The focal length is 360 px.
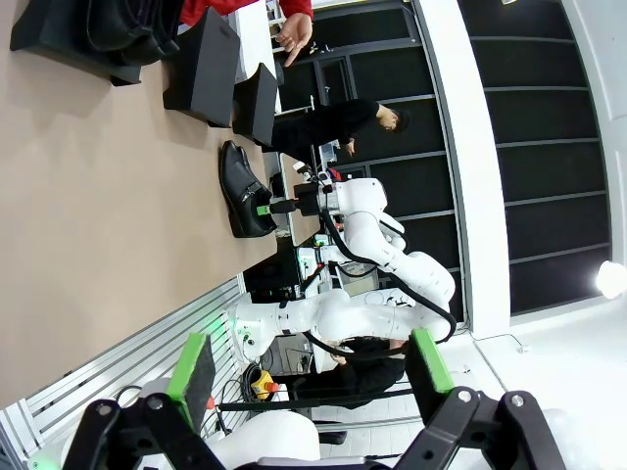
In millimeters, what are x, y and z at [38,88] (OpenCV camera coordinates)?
(-347, -192, 322)

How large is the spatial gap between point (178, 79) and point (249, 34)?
906 mm

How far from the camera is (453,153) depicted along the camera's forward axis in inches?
177.18

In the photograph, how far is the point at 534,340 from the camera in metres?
3.821

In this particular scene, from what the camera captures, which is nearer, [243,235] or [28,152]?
[28,152]

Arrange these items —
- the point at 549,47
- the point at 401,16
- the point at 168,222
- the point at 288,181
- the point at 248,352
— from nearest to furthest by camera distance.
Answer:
the point at 168,222
the point at 248,352
the point at 288,181
the point at 549,47
the point at 401,16

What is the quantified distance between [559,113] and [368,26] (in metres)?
3.097

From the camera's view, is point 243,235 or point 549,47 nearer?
point 243,235

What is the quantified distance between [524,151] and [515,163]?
0.721 ft

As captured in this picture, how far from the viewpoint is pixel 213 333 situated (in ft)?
3.314

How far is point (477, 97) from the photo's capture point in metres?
4.171

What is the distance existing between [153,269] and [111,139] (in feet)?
0.752

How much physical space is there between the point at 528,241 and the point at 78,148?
16.658ft

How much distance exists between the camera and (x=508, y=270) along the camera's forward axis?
14.224 ft

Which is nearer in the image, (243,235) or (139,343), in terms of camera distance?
(139,343)

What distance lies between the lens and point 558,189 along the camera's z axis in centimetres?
407.0

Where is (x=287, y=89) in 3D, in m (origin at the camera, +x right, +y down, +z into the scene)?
(-0.398, -2.350, 5.194)

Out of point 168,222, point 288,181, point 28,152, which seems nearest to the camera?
point 28,152

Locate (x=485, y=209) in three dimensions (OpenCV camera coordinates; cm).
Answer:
(227.9, -41.5, 431.7)

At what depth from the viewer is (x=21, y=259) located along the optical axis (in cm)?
29.6

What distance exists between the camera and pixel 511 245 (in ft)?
14.221

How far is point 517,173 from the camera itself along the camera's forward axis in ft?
13.738

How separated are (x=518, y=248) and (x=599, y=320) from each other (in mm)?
1641
